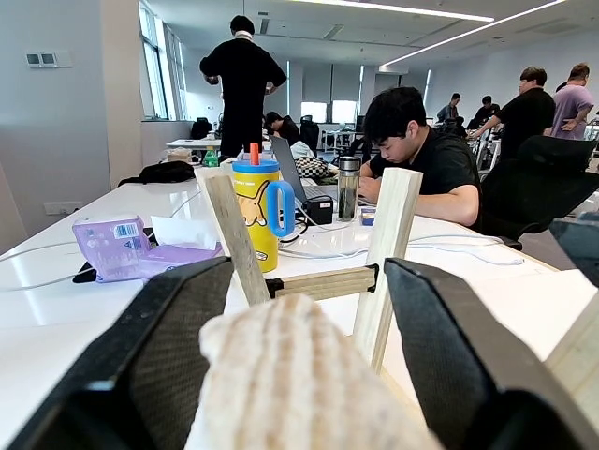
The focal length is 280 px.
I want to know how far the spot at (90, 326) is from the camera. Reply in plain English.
From the viewpoint of this photo, the spot at (90, 326) is 411 mm away.

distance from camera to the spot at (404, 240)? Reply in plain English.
From where the picture was taken, the spot at (404, 240) is about 243 mm away.

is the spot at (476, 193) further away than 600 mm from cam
Yes

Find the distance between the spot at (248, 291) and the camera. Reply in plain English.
The image puts the spot at (248, 291) at a depth of 180 mm.

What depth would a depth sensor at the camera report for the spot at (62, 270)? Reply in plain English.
The spot at (62, 270) lies at roughly 560 mm from the camera.

